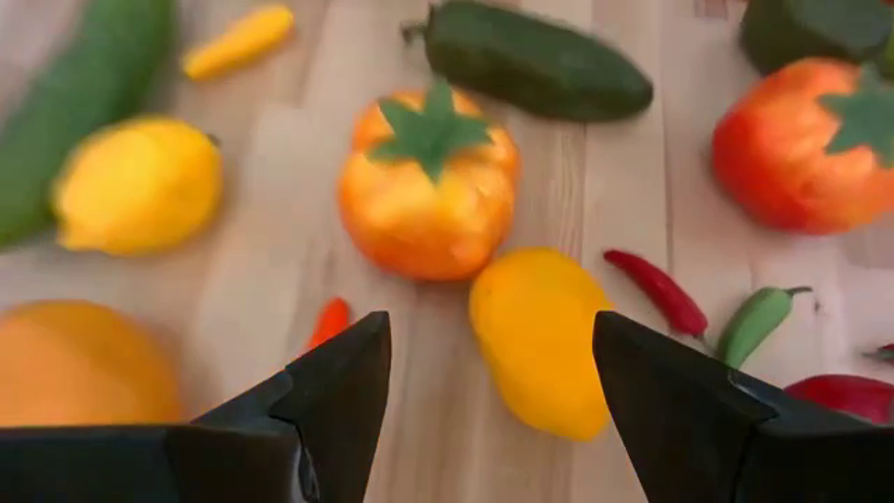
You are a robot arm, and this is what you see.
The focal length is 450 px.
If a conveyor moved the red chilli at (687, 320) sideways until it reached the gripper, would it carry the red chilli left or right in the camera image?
Left
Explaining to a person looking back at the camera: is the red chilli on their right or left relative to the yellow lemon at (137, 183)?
Left
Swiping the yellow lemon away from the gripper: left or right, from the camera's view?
Left
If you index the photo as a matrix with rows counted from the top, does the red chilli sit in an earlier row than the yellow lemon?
No
